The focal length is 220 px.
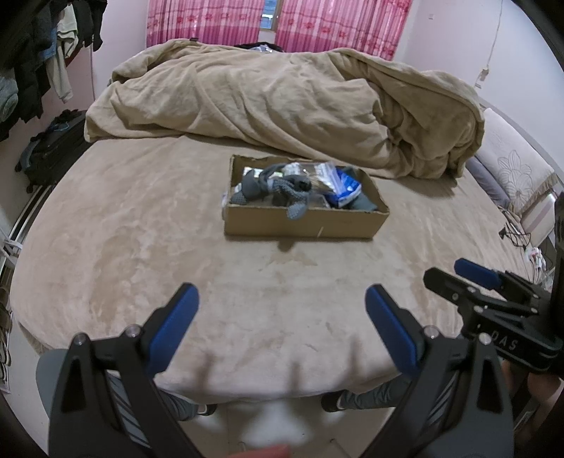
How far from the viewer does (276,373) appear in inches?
8.46

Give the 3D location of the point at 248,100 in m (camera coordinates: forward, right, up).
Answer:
(0.428, -0.073, 0.289)

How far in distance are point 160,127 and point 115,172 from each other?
185 millimetres

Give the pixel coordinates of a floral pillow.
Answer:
[518, 169]

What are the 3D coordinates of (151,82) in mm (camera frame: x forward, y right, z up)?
(389, -332, 375)

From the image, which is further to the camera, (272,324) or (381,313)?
(272,324)

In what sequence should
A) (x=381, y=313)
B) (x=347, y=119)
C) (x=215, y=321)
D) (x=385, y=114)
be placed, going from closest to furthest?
(x=381, y=313) → (x=215, y=321) → (x=347, y=119) → (x=385, y=114)

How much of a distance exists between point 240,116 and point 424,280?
0.467 m

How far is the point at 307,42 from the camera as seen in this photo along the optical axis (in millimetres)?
1855

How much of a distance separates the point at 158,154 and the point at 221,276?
0.336 metres

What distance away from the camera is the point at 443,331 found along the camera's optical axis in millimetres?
275

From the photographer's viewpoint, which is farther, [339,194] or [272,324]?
[339,194]

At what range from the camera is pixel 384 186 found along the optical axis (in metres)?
0.509

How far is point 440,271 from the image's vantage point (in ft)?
0.447

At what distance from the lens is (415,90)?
36.0 cm

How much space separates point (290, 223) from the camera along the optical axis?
0.304 metres

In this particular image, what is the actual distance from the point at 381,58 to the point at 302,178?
44.5 centimetres

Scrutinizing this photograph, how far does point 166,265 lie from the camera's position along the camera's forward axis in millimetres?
264
